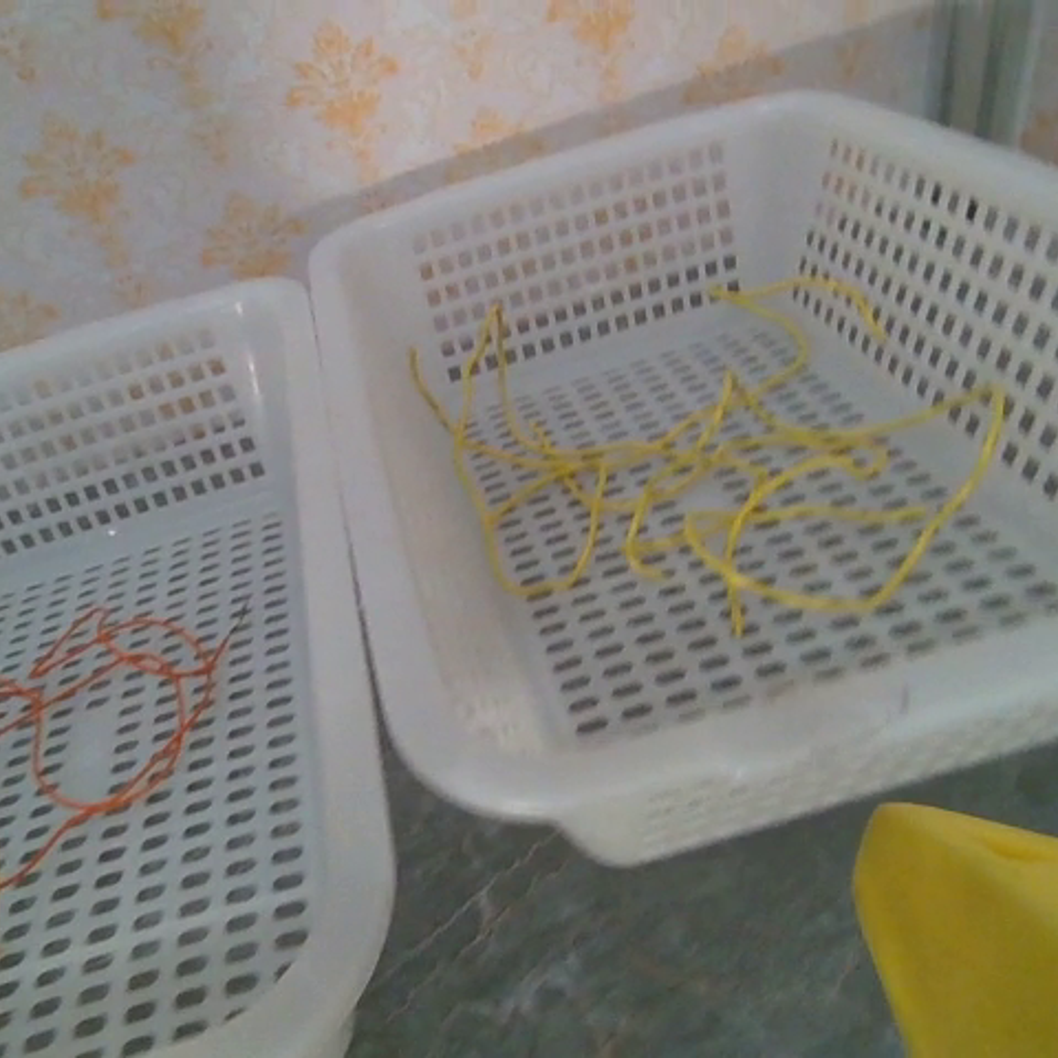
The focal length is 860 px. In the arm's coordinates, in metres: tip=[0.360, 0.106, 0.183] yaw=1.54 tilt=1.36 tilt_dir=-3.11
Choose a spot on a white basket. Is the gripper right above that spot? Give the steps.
White basket: at (602, 710)
Going straight down, the gripper lands: below the picture
Error right in the picture ≈ 0.017 m
Error up in the picture ≈ 0.139 m
Picture right, in the arm's axes = (cos(yaw), sin(yaw)) = (cos(1.54), sin(1.54)) = (0.031, 1.000)
Picture up, in the arm's axes = (-sin(yaw), cos(yaw)) = (-1.000, 0.031)
Move = error right * picture right + error up * picture up = 0.017 * (0.031, 1.000) + 0.139 * (-1.000, 0.031) = (-0.138, 0.021) m
Goal = tip + move = (0.360, 0.106) + (-0.138, 0.021) = (0.222, 0.127) m
Distance to move = sqrt((-0.138)^2 + 0.021^2) = 0.140 m
Lined up (within 0.02 m)? 0.140 >= 0.02, so no
